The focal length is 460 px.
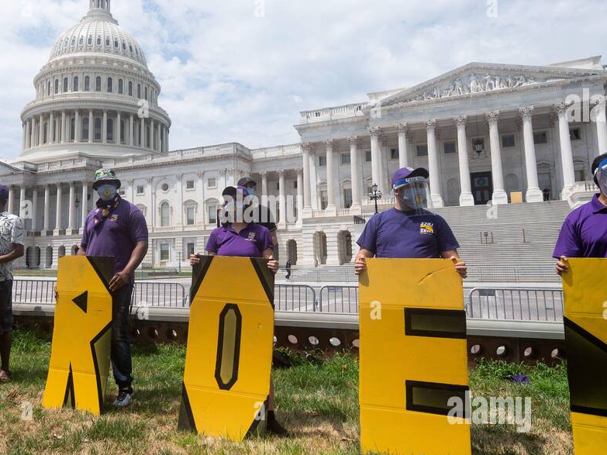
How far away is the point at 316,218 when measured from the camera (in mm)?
52644

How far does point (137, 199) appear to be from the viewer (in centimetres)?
7036

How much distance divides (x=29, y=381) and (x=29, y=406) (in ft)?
5.01

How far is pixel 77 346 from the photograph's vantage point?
17.8 feet

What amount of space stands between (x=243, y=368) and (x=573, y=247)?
3398mm

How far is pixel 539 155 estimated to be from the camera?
51.9 m

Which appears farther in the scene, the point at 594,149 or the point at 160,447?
the point at 594,149

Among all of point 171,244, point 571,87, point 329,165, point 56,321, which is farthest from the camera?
point 171,244

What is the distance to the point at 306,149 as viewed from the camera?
56819 mm

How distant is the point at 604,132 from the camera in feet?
153

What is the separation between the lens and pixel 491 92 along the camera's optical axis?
48.4 metres

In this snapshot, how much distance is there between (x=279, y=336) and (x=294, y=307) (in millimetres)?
1353

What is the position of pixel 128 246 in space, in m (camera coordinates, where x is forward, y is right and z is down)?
(6.00, -2.36, 0.25)

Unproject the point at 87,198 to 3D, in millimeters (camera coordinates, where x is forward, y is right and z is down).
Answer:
(72259, -35264, -4760)

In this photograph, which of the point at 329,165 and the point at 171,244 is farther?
the point at 171,244

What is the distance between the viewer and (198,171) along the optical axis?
6794 cm

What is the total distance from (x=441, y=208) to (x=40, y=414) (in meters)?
43.3

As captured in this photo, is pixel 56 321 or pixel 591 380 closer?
pixel 591 380

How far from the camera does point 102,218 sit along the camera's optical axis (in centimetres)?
601

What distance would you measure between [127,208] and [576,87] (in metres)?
51.1

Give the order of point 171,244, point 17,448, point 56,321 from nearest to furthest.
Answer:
1. point 17,448
2. point 56,321
3. point 171,244

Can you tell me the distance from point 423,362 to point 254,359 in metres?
1.69

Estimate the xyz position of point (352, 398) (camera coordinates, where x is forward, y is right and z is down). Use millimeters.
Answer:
(6042, 616, 2246)
